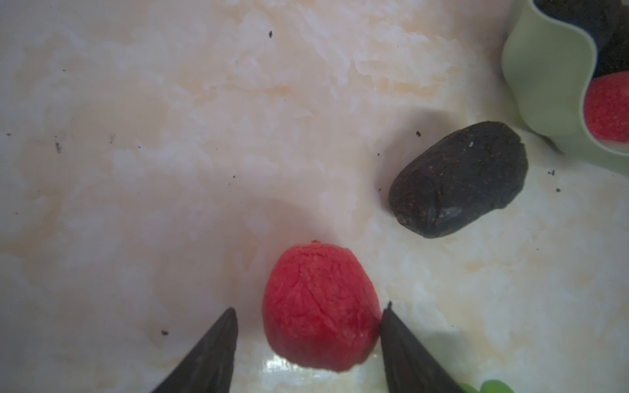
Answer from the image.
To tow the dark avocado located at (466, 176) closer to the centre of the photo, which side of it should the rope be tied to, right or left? left
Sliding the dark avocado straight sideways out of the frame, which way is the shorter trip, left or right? right
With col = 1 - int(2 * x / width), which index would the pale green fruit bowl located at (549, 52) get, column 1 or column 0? column 0
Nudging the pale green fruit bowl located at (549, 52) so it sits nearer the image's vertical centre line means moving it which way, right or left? left
